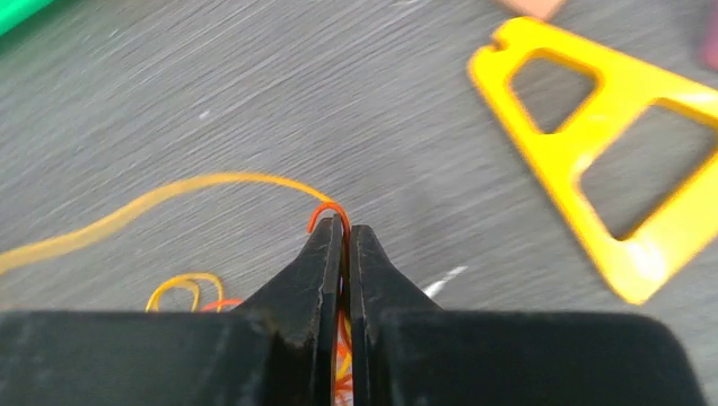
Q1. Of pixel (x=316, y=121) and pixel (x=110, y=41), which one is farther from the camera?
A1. Pixel (x=110, y=41)

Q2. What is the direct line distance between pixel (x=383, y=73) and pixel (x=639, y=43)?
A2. 12.1 centimetres

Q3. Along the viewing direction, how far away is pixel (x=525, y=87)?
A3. 23.3 centimetres

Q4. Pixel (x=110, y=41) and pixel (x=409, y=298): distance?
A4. 30.2 centimetres

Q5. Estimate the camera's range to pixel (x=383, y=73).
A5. 25.4 centimetres

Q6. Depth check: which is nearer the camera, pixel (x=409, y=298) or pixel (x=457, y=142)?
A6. Pixel (x=409, y=298)

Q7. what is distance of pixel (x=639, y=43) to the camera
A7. 22.0 centimetres

